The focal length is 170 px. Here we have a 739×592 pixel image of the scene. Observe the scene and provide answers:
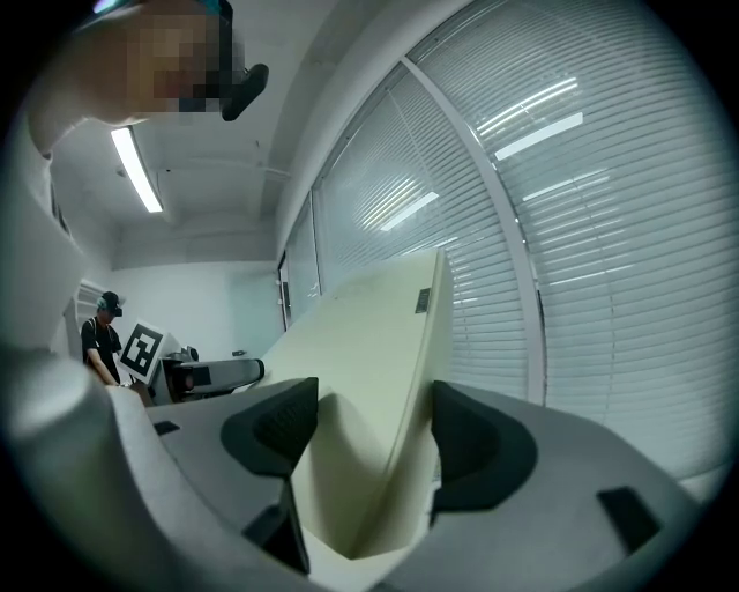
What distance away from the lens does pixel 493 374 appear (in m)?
0.362

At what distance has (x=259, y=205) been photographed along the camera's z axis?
248.7 cm

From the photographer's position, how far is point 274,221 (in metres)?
3.022

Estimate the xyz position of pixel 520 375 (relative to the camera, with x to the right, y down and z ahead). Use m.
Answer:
(0.346, 0.186, 0.310)

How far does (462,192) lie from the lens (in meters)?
0.400

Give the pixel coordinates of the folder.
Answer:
(370, 347)

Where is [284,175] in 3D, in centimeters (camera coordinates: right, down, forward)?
(-104.9, -145.6, 174.6)

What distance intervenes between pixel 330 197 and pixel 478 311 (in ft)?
3.535

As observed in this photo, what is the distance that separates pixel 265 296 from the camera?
2.704 metres

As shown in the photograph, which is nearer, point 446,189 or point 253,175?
point 446,189

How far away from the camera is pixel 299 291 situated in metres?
1.648

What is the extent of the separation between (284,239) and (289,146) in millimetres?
1270

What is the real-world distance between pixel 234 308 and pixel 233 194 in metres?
1.862

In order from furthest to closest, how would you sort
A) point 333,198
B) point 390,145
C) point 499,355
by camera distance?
point 333,198 > point 390,145 > point 499,355

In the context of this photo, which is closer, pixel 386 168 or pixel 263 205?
pixel 386 168

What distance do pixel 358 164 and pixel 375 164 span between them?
167 mm

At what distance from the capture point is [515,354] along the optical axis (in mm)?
323

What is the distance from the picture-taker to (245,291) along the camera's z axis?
8.332 feet
